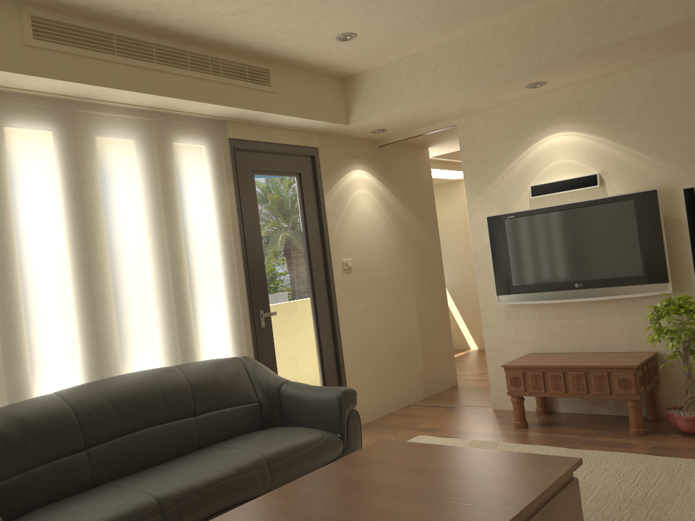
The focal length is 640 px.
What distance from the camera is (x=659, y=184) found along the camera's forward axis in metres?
4.61

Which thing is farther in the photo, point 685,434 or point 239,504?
point 685,434

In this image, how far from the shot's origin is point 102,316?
3.86 m

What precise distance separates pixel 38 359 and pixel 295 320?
2.10 m

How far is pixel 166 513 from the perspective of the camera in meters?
2.89

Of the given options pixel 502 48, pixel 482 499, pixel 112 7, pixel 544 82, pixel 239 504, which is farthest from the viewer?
pixel 544 82

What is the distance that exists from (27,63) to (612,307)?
427cm

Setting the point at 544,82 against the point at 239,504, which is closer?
the point at 239,504

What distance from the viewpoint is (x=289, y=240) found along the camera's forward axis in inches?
206

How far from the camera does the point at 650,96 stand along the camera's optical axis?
15.1 ft

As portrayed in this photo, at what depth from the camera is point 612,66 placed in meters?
4.56

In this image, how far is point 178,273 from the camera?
4.30 m

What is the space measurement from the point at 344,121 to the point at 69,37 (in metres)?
2.29

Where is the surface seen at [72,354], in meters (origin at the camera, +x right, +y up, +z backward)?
(-1.59, -0.54, -3.69)

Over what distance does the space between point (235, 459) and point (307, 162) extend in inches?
112

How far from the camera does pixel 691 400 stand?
4249mm

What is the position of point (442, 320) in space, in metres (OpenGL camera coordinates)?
(1.02, -0.65, -6.79)

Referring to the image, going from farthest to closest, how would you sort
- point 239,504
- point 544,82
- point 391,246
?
1. point 391,246
2. point 544,82
3. point 239,504

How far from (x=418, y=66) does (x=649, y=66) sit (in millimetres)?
1689

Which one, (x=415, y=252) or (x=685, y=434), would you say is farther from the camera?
(x=415, y=252)

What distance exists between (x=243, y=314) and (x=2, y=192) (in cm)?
182

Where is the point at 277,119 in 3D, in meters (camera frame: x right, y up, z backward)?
(-0.54, 1.10, -4.92)

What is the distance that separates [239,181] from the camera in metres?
4.85
